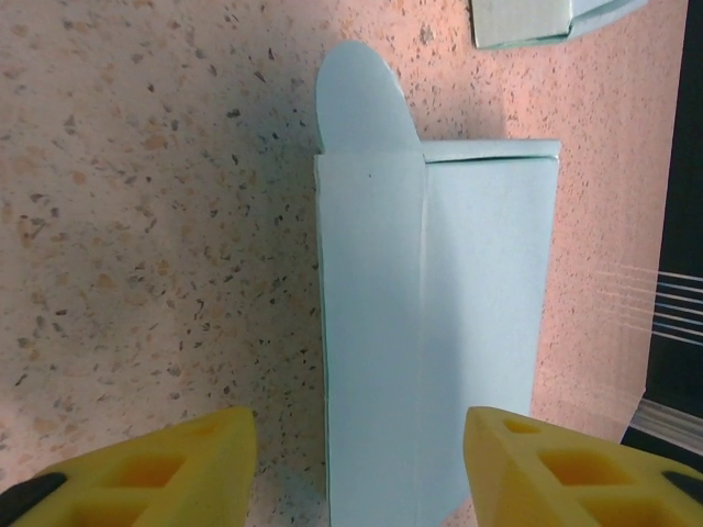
**Question:** is pixel column 642, row 434 more distant from the lens than the flapped paper box near column 439, row 318
**Answer:** yes

**Question:** How distant is pixel column 605, row 213 from the flapped paper box near column 439, row 318? (in meters) Leave out the unit.
**Answer:** 0.312

**Question:** From the camera's point of view, which is nearer: pixel column 581, row 212 or pixel column 439, row 198?
**Answer:** pixel column 439, row 198

**Question:** Pixel column 605, row 213 or pixel column 163, row 57: which one is farther away from the camera?
**Answer:** pixel column 605, row 213

